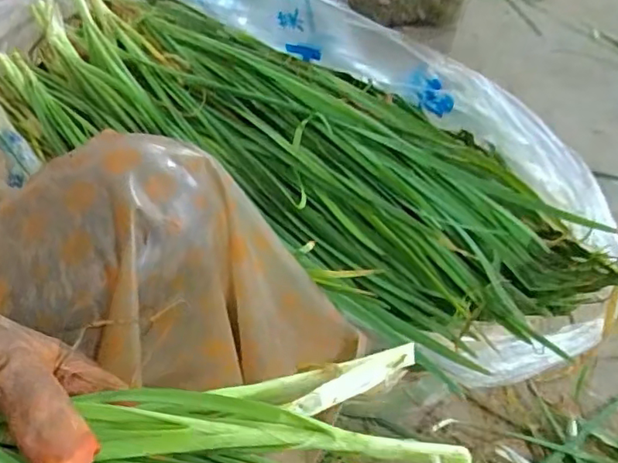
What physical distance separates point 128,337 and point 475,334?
27.6 cm

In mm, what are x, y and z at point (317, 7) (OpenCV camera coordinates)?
(5, -203, 530)

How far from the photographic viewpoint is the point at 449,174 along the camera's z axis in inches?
19.60

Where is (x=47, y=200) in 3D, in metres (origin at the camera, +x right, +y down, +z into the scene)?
(-0.127, -0.015, 0.258)

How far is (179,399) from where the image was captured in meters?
0.20

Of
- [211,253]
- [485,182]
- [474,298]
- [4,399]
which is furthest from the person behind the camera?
[485,182]

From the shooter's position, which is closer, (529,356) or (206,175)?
(206,175)

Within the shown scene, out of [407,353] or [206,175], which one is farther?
[206,175]

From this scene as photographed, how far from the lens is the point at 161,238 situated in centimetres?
26.6

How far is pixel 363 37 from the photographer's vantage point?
0.55m

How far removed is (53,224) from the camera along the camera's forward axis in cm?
25.4

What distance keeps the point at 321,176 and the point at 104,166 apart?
0.812ft

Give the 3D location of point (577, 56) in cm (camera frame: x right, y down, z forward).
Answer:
(50.2, -33.1, 118.2)

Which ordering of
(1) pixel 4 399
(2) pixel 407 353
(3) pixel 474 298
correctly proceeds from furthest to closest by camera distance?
(3) pixel 474 298
(2) pixel 407 353
(1) pixel 4 399

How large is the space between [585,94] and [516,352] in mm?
862

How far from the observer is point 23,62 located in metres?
0.53

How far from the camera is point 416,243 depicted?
1.514ft

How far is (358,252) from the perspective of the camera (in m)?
0.47

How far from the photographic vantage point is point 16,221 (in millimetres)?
256

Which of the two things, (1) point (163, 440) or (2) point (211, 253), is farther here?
(2) point (211, 253)

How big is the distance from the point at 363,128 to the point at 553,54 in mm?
830

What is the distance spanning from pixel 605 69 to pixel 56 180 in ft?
3.83

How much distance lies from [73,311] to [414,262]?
284 mm
